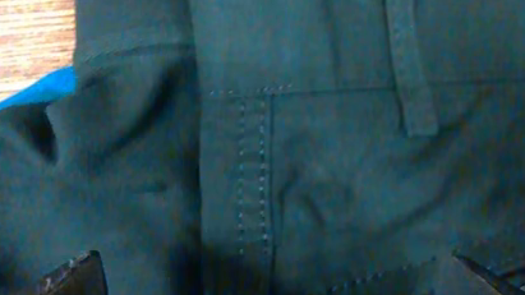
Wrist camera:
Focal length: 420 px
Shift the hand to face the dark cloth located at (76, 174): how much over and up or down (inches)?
2.4 in left and 0.2 in up
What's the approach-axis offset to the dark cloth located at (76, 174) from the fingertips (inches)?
1.3 in
